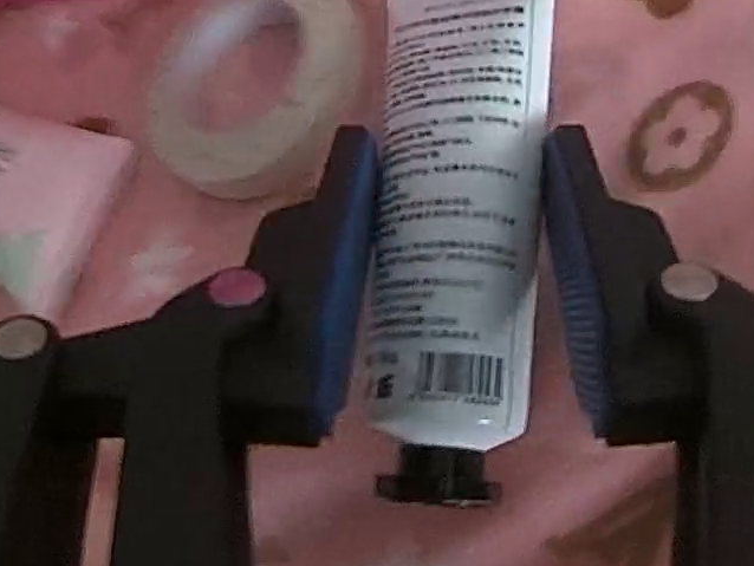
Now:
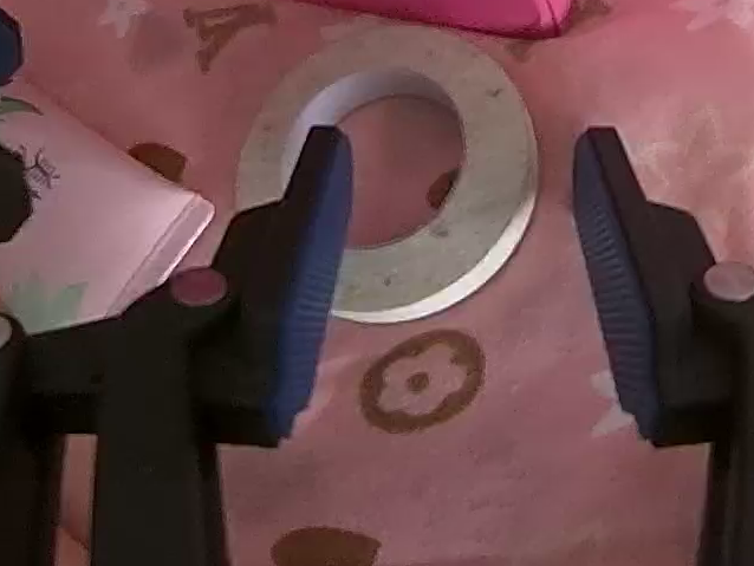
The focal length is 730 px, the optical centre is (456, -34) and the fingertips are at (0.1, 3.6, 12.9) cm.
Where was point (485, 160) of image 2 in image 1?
[318, 43]
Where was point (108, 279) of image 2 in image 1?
[60, 221]
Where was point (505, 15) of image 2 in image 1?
out of view
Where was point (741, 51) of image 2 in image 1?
out of view
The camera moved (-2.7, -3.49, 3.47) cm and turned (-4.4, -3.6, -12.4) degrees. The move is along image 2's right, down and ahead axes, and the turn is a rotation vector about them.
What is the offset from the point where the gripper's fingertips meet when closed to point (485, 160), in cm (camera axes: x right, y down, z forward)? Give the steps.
Same point in image 1: (318, 43)
Lens distortion: small
Corrected for the turn = (318, 43) rotated by (4.4, 3.6, 12.4) degrees = (358, -39)
Disparity in y = -39 − 160 = -199 px
Pixels from centre = -39 − (-34) = -5 px
Depth = (focal length × move down − pixels from centre × move ahead) ÷ disparity = (730 × (-3.49) − (-5) × 3.47) ÷ (-199) = (-2547.7 − (-17.35)) ÷ (-199) = -2530.35 ÷ (-199) = 12.7 cm
Right of the camera = (x − centre x) × depth ÷ focal length = (485 − 456) × 12.7 ÷ 730 = 0.5 cm
Down from the camera = (y − centre y) × depth ÷ focal length = (160 − (-34)) × 12.7 ÷ 730 = 3.4 cm
From the fingertips = (right, down, depth) − fingertips = (0.5, 3.4, 12.7) − (0.1, 3.6, 12.9) = (0.4, -0.2, -0.2) cm
Between the fingers? yes
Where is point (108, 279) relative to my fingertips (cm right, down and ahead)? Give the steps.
Same point in image 1: (60, 221)
Lens distortion: too large to triangulate
Depth ≈ 12.6 cm
Right of the camera ≈ -7.1 cm
Down from the camera ≈ 6.4 cm
From the fingertips = (right, down, depth) − fingertips = (-7.1, 6.4, 12.6) − (0.1, 3.6, 12.9) = (-7.2, 2.8, -0.3) cm
Between the fingers? no
